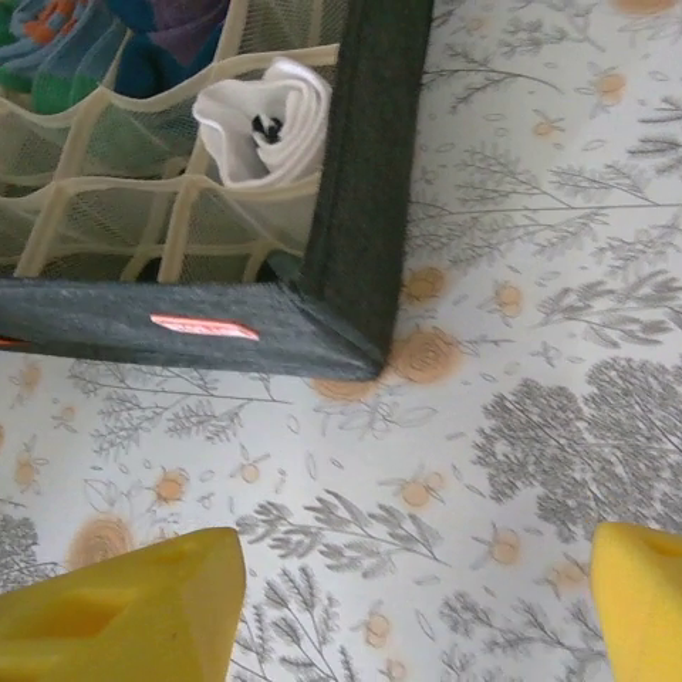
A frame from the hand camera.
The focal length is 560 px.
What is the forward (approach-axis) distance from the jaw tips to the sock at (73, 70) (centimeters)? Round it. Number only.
26
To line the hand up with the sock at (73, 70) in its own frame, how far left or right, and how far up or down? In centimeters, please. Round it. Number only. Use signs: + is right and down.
[-18, -8]
